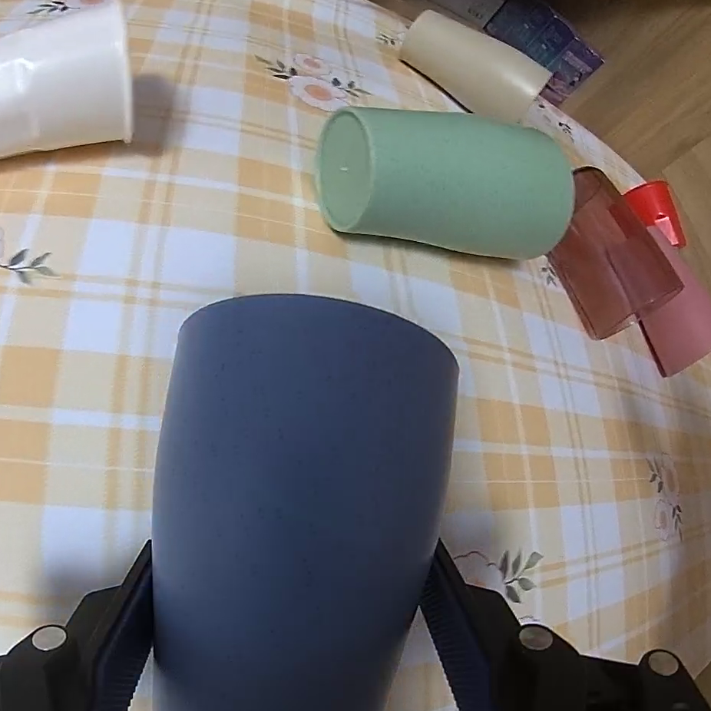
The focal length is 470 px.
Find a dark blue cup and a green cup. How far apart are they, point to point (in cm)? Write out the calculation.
Dark blue cup: pixel (304, 444), depth ≈ 7.8 cm
Green cup: pixel (475, 184), depth ≈ 15.9 cm
Offset across the image ≈ 12.0 cm
Depth offset = 15.9 - 7.8 = 8.1 cm
Total distance = sqrt(offset across the image^2 + depth offset^2) = sqrt(12.0^2 + 8.1^2) = 14.5 cm
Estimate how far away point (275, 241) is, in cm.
17.6
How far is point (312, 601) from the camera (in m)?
0.077
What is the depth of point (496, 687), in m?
0.064
